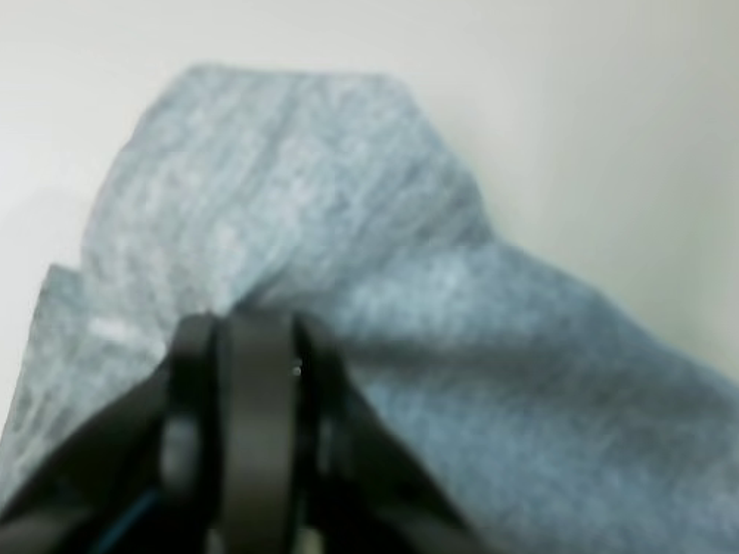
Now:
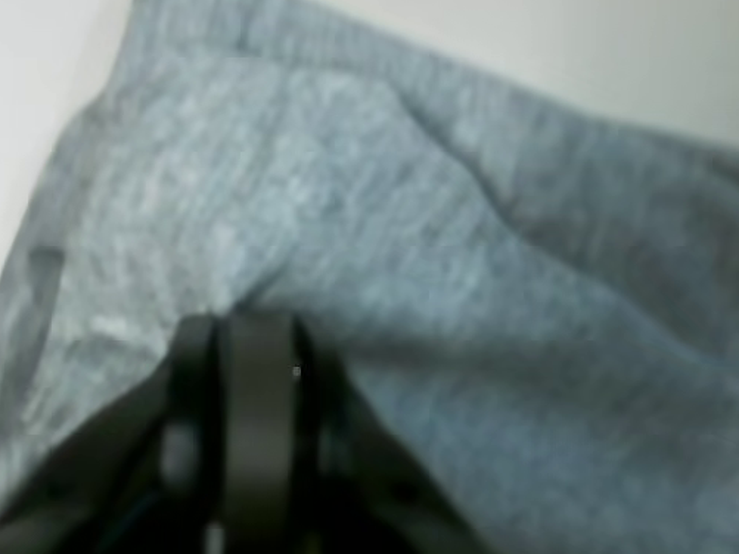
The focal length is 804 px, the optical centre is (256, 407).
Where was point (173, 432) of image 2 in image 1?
on the gripper
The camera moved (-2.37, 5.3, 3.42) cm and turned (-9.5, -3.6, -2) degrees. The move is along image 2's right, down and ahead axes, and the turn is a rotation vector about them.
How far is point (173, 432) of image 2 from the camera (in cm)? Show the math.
In image 1: it moves with the camera, so can't triangulate
Depth by eye ≈ 9.4 cm
